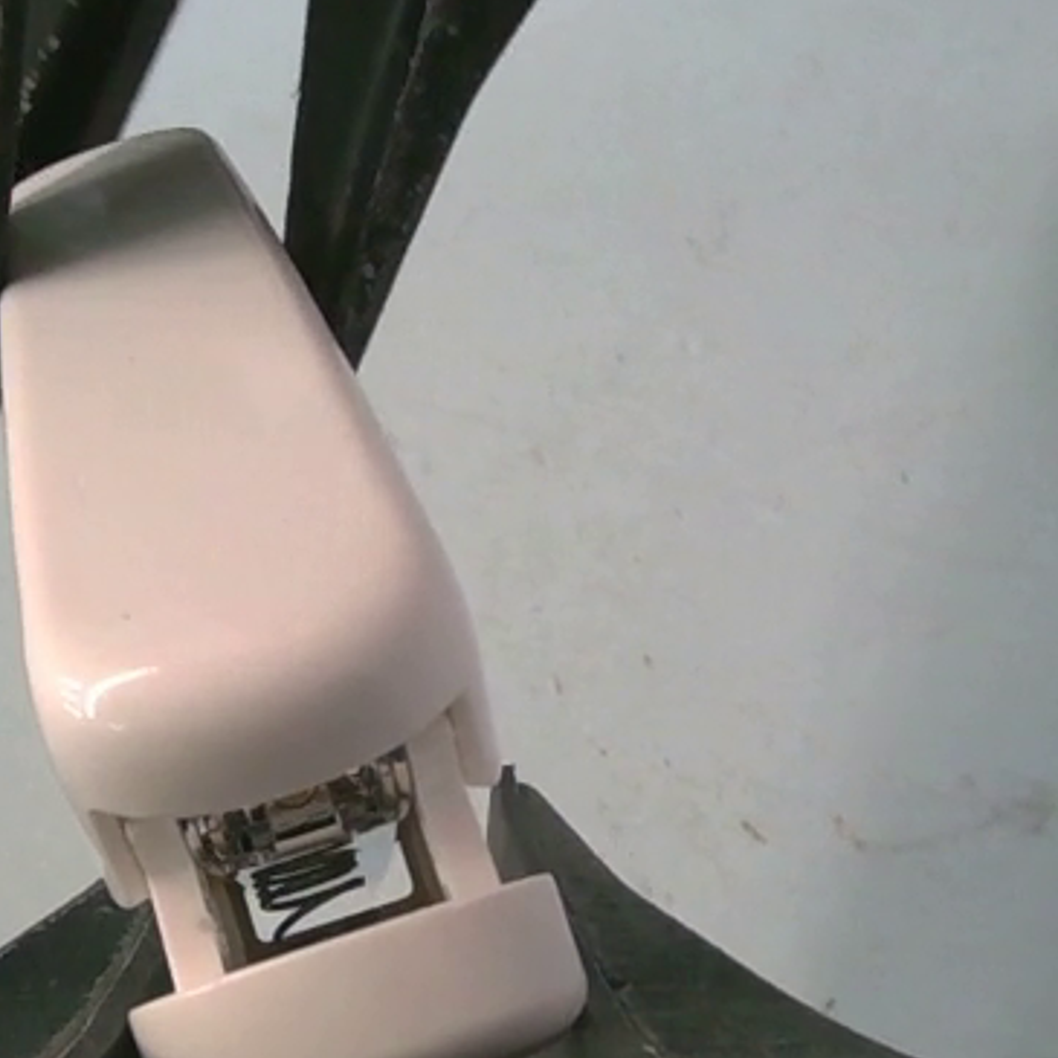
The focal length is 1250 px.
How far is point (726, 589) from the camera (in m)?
0.27
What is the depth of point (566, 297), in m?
0.30
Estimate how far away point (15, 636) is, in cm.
32.0
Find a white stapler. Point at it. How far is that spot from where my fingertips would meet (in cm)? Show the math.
Where the fingertips would meet: at (359, 809), depth ≈ 14.9 cm
White stapler: at (247, 630), depth ≈ 7.1 cm
Ahead = object depth − fingertip depth = 7.1 − 14.9 = -7.8 cm
Right of the fingertips ≈ -0.6 cm
Down from the fingertips ≈ -1.9 cm
Distance = √(ahead² + right² + down²) = √((-7.8)² + (-0.6)² + (-1.9)²) = 8.1 cm
